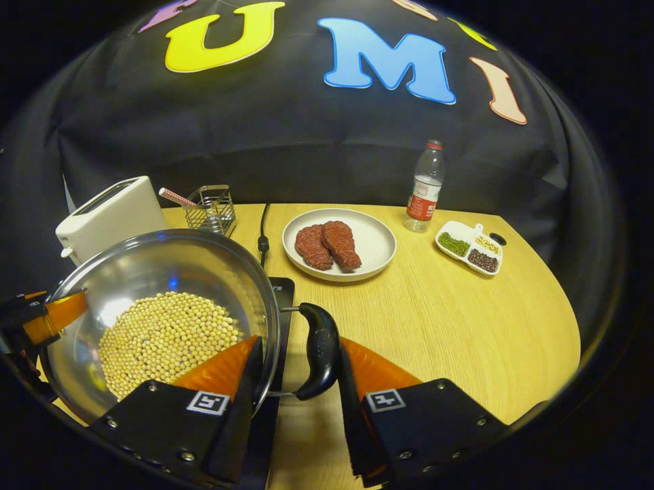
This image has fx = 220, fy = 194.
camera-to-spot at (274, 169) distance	491 mm
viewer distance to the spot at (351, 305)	303 mm
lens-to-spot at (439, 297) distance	314 mm
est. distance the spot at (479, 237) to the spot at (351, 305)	383 mm
